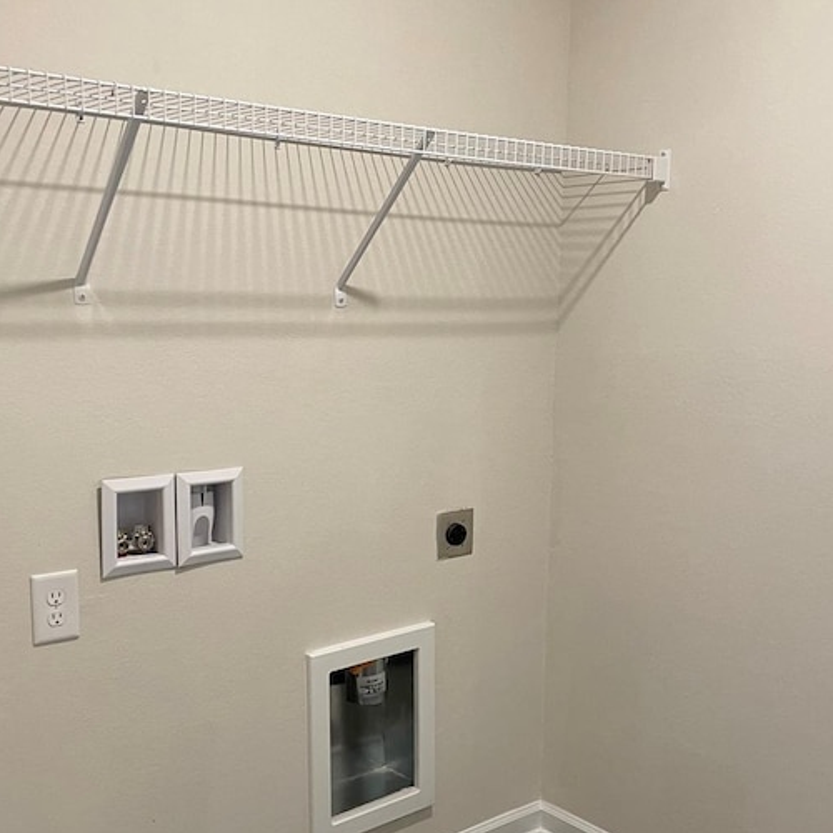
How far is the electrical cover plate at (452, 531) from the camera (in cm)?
272.7
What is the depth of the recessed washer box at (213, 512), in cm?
227.9
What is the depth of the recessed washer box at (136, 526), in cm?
219.7
